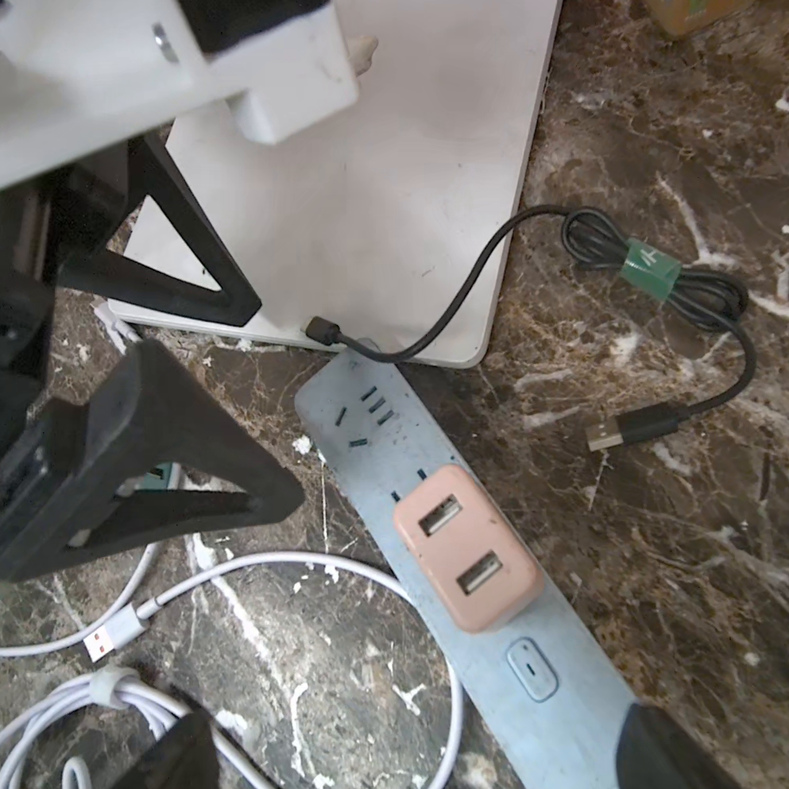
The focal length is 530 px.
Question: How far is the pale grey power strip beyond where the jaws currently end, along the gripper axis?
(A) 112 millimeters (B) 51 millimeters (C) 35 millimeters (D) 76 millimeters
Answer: B

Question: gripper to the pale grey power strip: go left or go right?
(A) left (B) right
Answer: B

